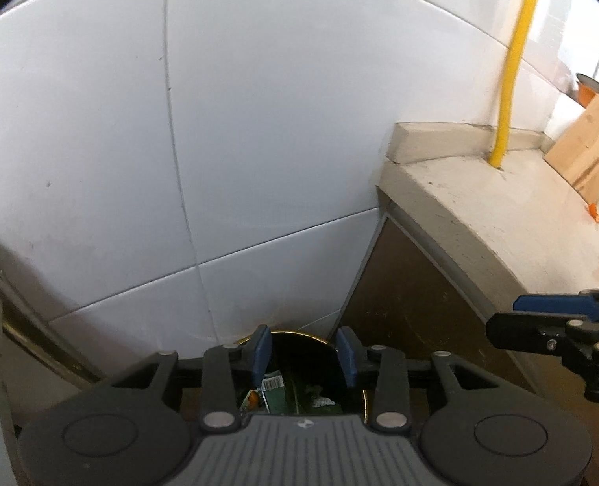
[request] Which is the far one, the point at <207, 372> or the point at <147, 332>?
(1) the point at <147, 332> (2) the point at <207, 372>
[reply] 1
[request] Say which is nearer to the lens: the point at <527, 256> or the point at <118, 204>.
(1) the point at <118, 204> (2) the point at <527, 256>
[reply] 1
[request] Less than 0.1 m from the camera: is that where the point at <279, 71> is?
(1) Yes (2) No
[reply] 2
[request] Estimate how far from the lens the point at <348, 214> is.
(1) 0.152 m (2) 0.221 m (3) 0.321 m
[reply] 3
